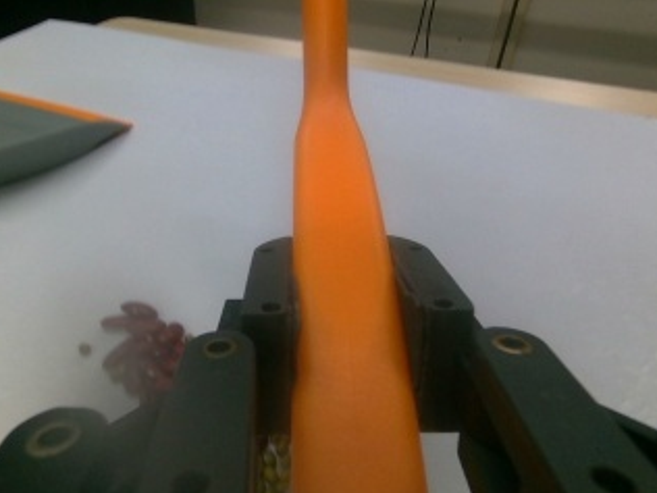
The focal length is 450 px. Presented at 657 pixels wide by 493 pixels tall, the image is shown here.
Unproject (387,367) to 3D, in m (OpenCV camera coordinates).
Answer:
(0.010, 0.021, 0.080)

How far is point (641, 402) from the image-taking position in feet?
0.563

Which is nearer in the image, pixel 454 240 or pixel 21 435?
pixel 21 435

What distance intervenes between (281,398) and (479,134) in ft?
0.924

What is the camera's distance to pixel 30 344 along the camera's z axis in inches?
7.04

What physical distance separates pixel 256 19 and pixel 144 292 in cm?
149.1

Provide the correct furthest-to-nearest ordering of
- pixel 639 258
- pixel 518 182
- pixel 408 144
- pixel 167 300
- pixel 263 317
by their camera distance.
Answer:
pixel 408 144 > pixel 518 182 > pixel 639 258 > pixel 167 300 > pixel 263 317

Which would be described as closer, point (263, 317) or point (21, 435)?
point (21, 435)

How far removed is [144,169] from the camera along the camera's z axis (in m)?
0.277

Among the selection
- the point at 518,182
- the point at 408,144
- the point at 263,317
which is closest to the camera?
the point at 263,317

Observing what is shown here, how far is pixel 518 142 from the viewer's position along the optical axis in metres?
0.309

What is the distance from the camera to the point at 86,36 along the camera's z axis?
0.456 m

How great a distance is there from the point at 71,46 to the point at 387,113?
336 mm

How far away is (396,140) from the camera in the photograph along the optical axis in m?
0.308

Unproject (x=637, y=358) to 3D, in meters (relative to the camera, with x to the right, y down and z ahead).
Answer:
(0.121, 0.044, 0.186)

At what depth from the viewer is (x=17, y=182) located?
265 mm

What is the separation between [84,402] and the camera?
16.1 centimetres

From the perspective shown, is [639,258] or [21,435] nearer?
[21,435]

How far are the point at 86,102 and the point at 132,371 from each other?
10.50 inches

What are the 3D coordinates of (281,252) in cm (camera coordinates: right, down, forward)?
(-1.1, 0.1, 10.6)

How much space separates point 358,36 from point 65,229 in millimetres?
1364

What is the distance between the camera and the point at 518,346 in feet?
0.239
